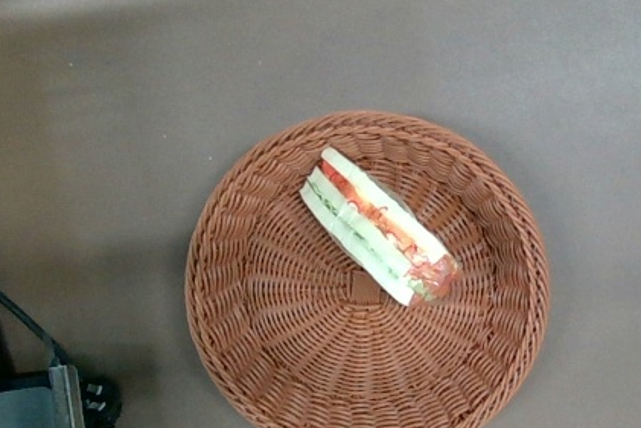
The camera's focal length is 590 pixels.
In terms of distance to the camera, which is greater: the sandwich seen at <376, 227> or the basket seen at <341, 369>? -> The basket
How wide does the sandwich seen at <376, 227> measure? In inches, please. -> 2 in
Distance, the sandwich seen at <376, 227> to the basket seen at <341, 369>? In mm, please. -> 168 mm
